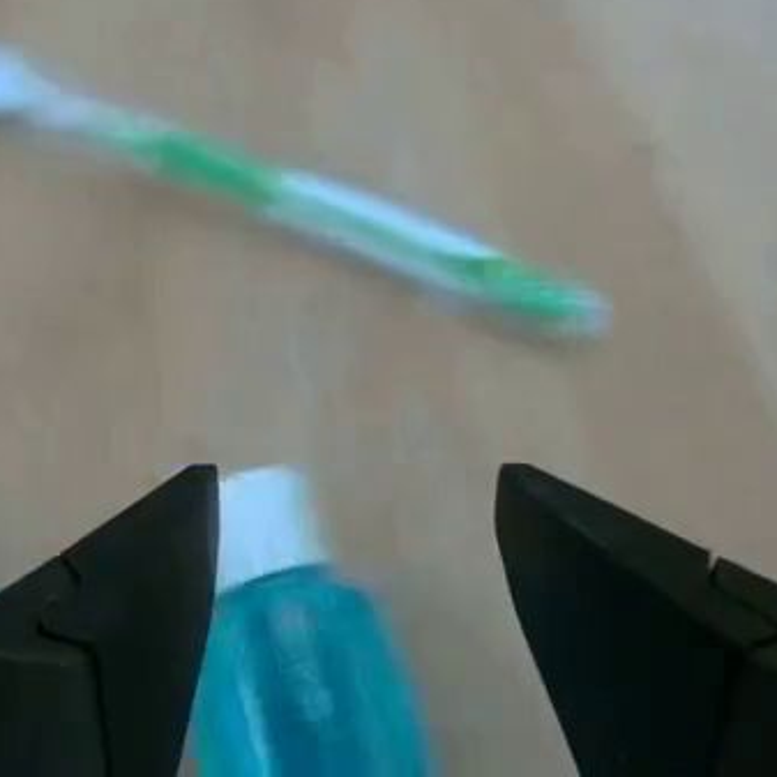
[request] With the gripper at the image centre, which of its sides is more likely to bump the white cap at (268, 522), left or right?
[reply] left
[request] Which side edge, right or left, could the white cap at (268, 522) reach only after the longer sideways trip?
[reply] right
